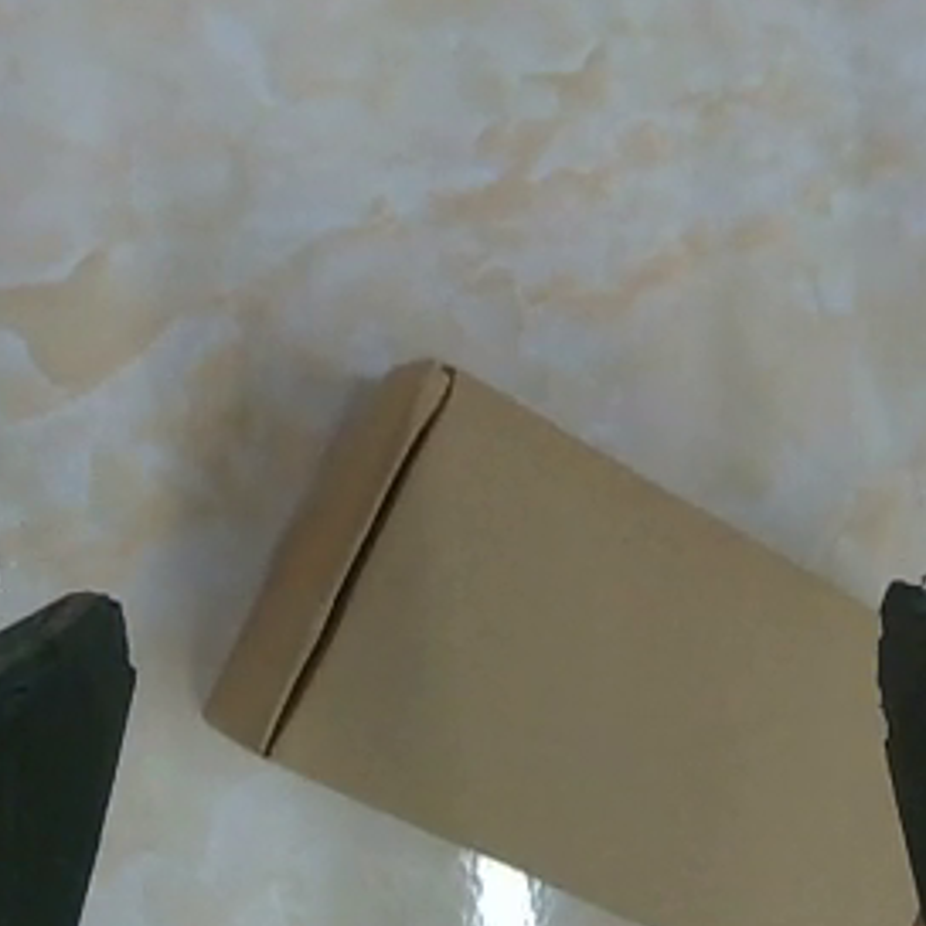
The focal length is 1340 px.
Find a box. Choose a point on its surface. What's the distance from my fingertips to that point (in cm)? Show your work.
Where the fingertips would meet: at (496, 626), depth ~ 14.9 cm
Box: at (505, 641), depth ~ 28.8 cm
Ahead = object depth - fingertip depth = 28.8 - 14.9 = 13.9 cm
Right of the fingertips ~ 0.3 cm
Down from the fingertips ~ 2.1 cm
Distance = sqrt(ahead**2 + right**2 + down**2) = sqrt(13.9**2 + 0.3**2 + 2.1**2) = 14.1 cm
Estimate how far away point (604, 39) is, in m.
0.367
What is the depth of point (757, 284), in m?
0.383
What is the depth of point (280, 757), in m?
0.271
